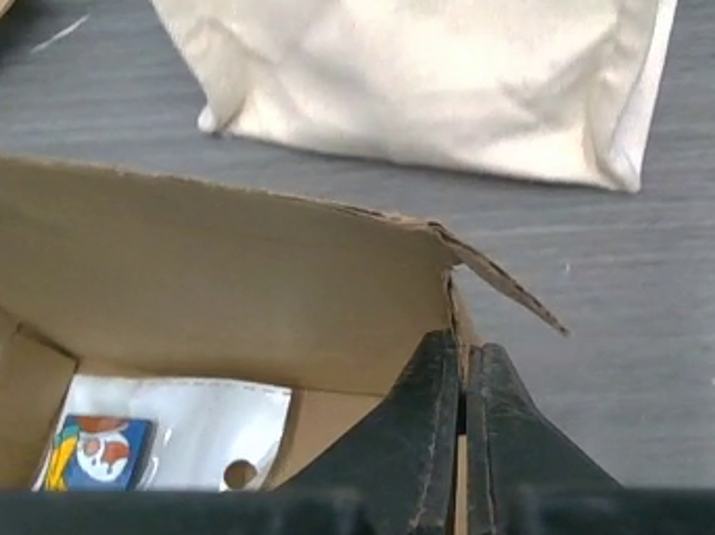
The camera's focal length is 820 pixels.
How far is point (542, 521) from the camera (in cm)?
3.5
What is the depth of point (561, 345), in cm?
23.2
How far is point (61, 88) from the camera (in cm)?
29.4
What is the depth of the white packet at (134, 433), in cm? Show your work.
Actual span ≈ 6.0 cm
Opposite edges: (53, 433), (283, 433)
Span in pixels = 283 − 53 = 230 px
Distance = focal length × actual span / span in pixels = 820 × 6.0 / 230 = 21.4 cm
